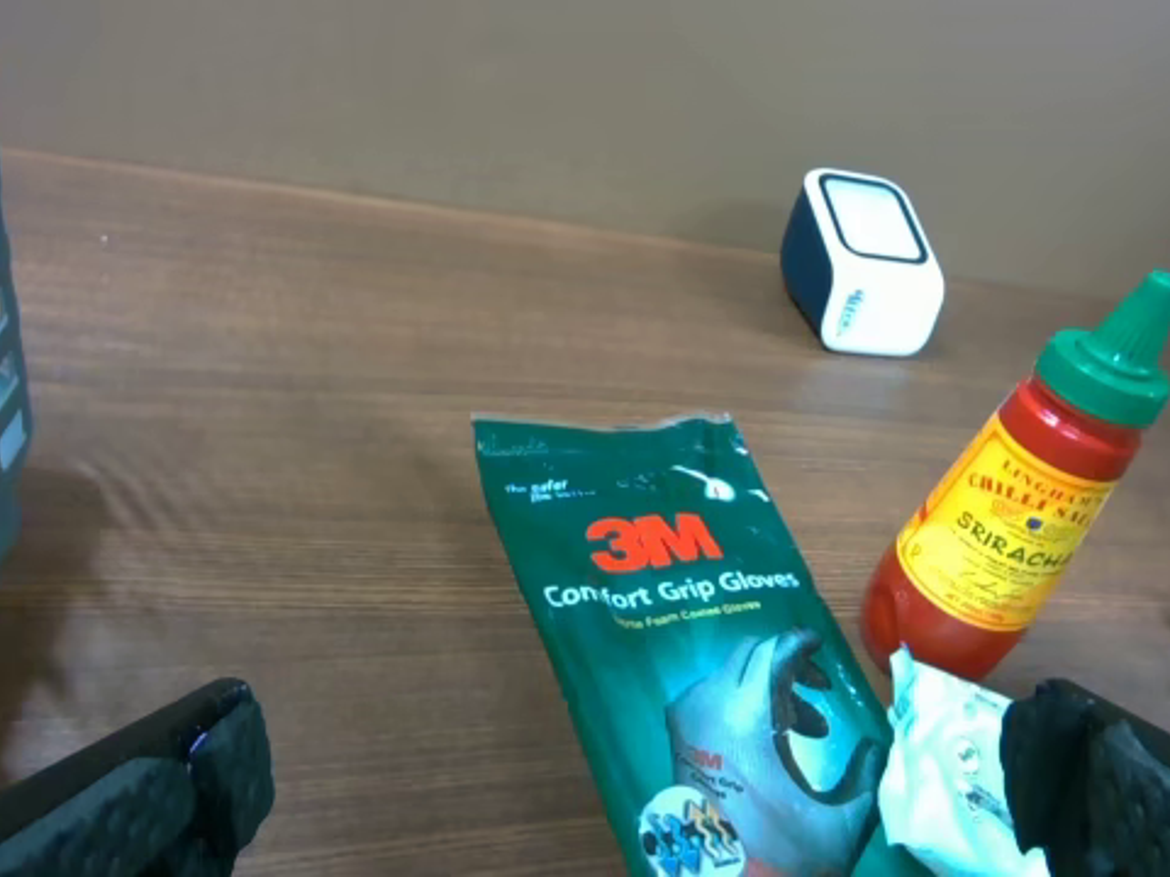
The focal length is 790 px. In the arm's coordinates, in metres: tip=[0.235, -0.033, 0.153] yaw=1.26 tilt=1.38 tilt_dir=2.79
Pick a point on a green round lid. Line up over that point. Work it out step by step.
Green round lid: at (1098, 366)
Going straight down, the gripper lands: below the image
Error right in the image ≈ 0.153 m
Error up in the image ≈ 0.162 m
Image right, in the arm's axes = (cos(yaw), sin(yaw)) = (cos(1.26), sin(1.26)) = (0.306, 0.952)
Image up, in the arm's axes = (-sin(yaw), cos(yaw)) = (-0.952, 0.306)
Move = error right · image right + error up · image up = 0.153 · (0.306, 0.952) + 0.162 · (-0.952, 0.306) = (-0.107, 0.195) m
Goal = tip + move = (0.235, -0.033) + (-0.107, 0.195) = (0.128, 0.162) m
Length of the move = √((-0.107)² + 0.195²) = 0.222 m
Lined up already (within 0.02 m)? 0.222 ≥ 0.02, so no
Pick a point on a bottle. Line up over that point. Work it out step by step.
Bottle: at (978, 556)
Going straight down, the gripper lands: below the image
Error right in the image ≈ 0.148 m
Error up in the image ≈ 0.150 m
Image right, in the arm's axes = (cos(yaw), sin(yaw)) = (cos(1.26), sin(1.26)) = (0.306, 0.952)
Image up, in the arm's axes = (-sin(yaw), cos(yaw)) = (-0.952, 0.306)
Move = error right · image right + error up · image up = 0.148 · (0.306, 0.952) + 0.150 · (-0.952, 0.306) = (-0.098, 0.187) m
Goal = tip + move = (0.235, -0.033) + (-0.098, 0.187) = (0.137, 0.154) m
Length of the move = √((-0.098)² + 0.187²) = 0.211 m
Lined up already (within 0.02 m)? 0.211 ≥ 0.02, so no
